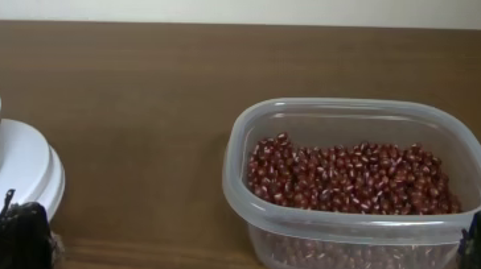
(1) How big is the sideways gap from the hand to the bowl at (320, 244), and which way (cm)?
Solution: right: 3.2 centimetres
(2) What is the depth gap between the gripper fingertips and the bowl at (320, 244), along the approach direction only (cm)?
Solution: 10.4 centimetres
